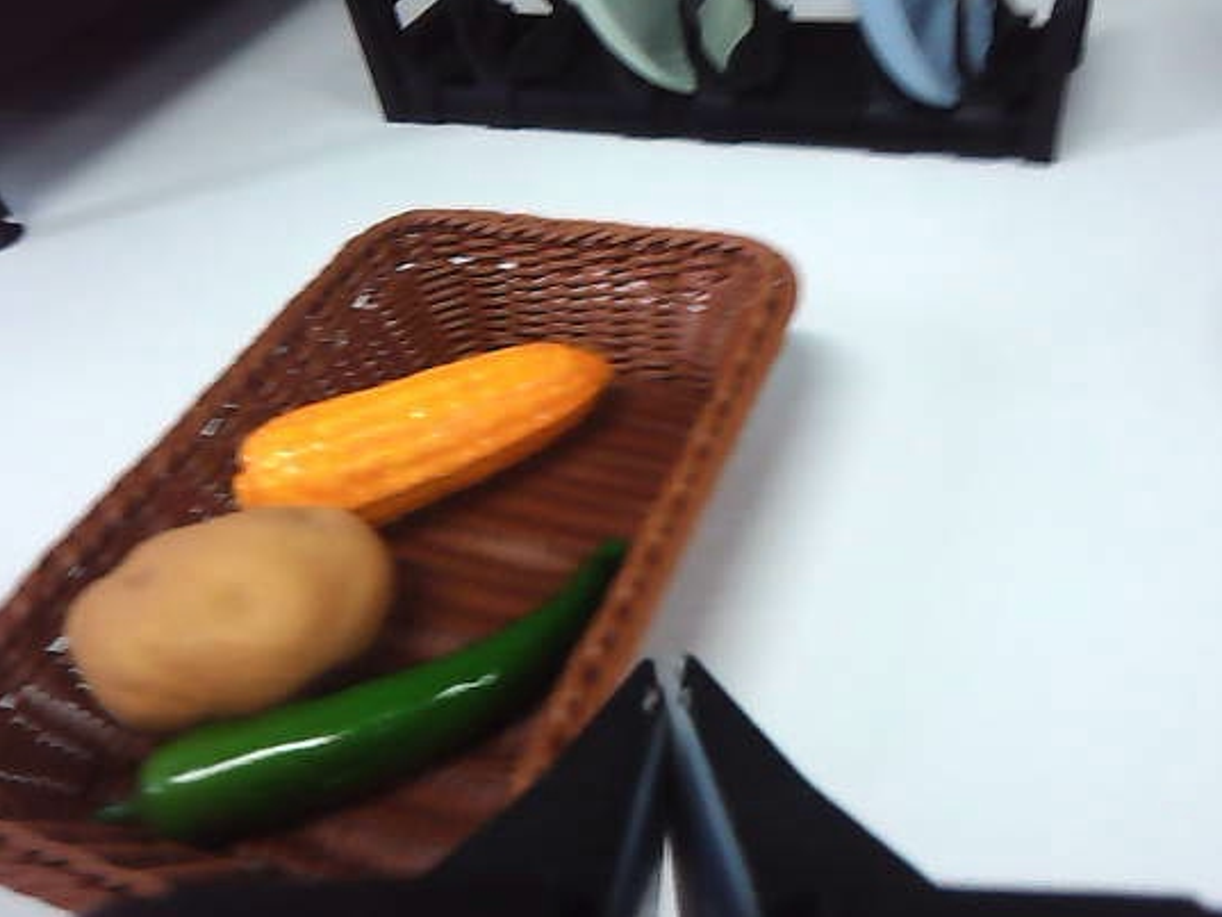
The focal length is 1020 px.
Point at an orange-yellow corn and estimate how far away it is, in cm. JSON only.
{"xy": [424, 428], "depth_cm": 36.2}
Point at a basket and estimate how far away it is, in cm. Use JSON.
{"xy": [697, 333], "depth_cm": 41.9}
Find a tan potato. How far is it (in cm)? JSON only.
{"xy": [226, 613], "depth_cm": 28.9}
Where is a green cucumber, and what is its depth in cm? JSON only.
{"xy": [367, 731], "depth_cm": 29.1}
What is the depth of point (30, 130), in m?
0.737
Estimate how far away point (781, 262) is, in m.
0.388
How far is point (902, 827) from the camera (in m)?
0.300
